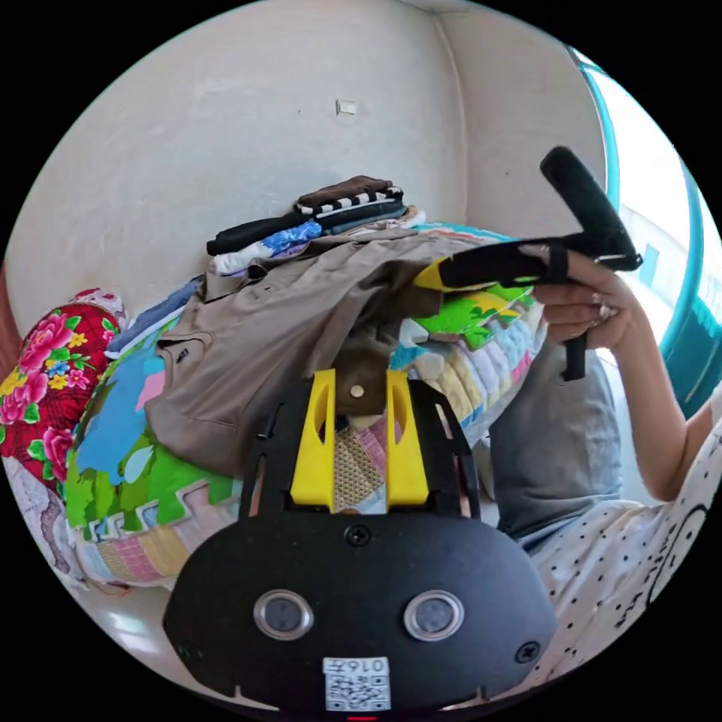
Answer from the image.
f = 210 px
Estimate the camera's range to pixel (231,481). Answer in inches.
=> That's 5.6 in.
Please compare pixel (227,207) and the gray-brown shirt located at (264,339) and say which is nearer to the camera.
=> The gray-brown shirt located at (264,339) is closest.
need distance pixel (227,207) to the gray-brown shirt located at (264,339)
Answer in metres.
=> 0.817 m
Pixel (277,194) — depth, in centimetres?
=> About 67.9 cm.
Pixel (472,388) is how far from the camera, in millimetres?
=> It's about 223 mm away.
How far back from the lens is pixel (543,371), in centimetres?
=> Its depth is about 28.5 cm.
